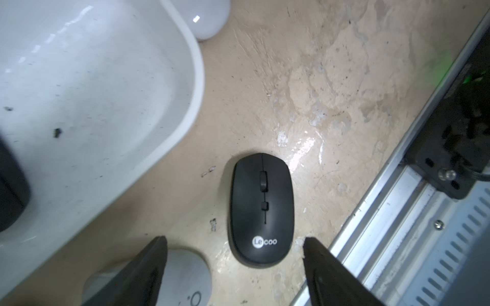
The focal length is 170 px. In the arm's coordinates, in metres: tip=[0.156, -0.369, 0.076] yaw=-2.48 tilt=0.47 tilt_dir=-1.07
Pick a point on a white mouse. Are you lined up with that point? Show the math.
White mouse: at (205, 15)
Where the gripper would land: (233, 216)
Error right in the picture ≈ -0.019 m
Error up in the picture ≈ 0.144 m
Picture right, in the arm's axes = (cos(yaw), sin(yaw)) = (cos(-2.48), sin(-2.48)) = (-0.789, -0.614)
Picture up, in the arm's axes = (-sin(yaw), cos(yaw)) = (0.614, -0.789)
Move = error right × picture right + error up × picture up = -0.019 × (-0.789, -0.614) + 0.144 × (0.614, -0.789) = (0.103, -0.102) m
Goal = tip + move = (0.156, -0.369) + (0.103, -0.102) = (0.259, -0.471) m
Length of the move = √(0.103² + (-0.102)²) = 0.145 m
Lined up (within 0.02 m)? 0.145 ≥ 0.02, so no
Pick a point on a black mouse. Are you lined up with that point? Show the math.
Black mouse: at (262, 200)
Where the gripper would land: (233, 216)
Error right in the picture ≈ 0.025 m
Error up in the picture ≈ 0.011 m
Picture right, in the arm's axes = (cos(yaw), sin(yaw)) = (cos(-2.48), sin(-2.48)) = (-0.789, -0.614)
Picture up, in the arm's axes = (-sin(yaw), cos(yaw)) = (0.614, -0.789)
Move = error right × picture right + error up × picture up = 0.025 × (-0.789, -0.614) + 0.011 × (0.614, -0.789) = (-0.013, -0.024) m
Goal = tip + move = (0.156, -0.369) + (-0.013, -0.024) = (0.143, -0.393) m
Length of the move = √((-0.013)² + (-0.024)²) = 0.027 m
Lined up (within 0.02 m)? 0.027 ≥ 0.02, so no
